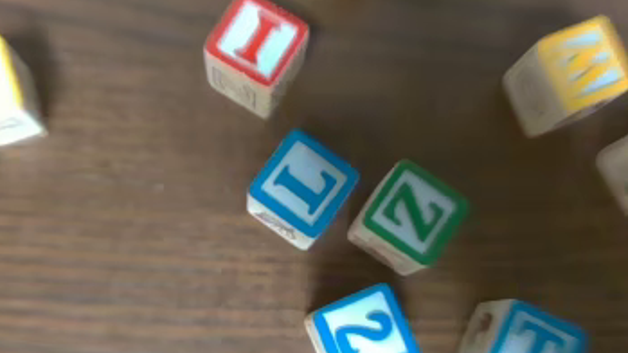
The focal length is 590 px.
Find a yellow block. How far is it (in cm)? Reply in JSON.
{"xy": [585, 56], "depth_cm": 21.9}
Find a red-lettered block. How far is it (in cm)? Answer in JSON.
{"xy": [256, 44], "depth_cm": 21.4}
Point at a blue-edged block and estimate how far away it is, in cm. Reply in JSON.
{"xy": [364, 343], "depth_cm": 20.1}
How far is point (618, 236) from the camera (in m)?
0.242
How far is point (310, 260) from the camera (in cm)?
23.5
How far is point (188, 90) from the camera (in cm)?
24.1
